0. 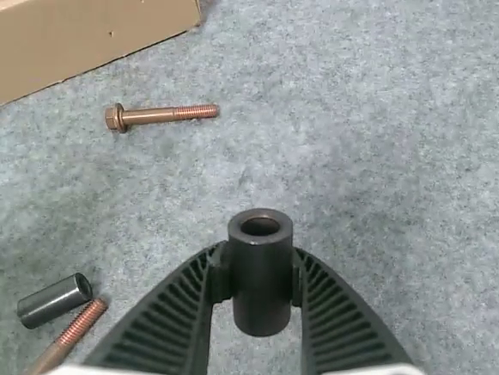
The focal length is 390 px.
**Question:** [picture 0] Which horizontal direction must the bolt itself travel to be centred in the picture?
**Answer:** Right.

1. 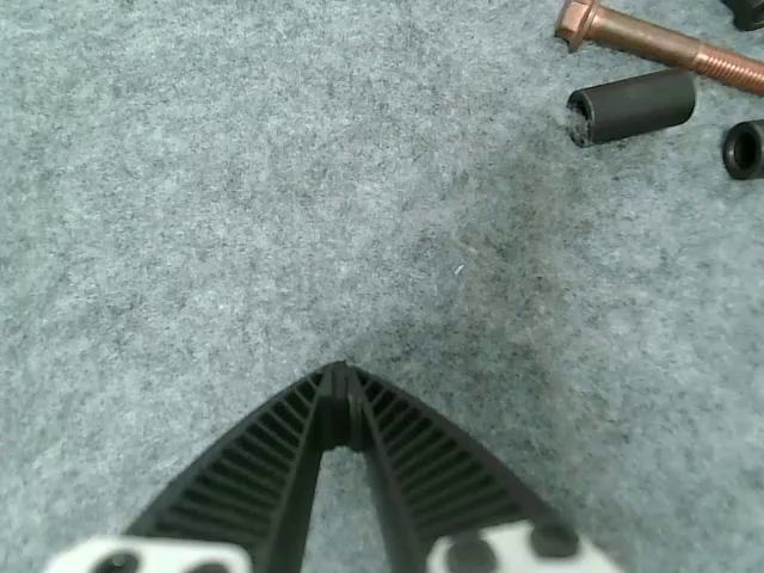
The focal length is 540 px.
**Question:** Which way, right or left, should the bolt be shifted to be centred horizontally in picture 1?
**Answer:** Left.

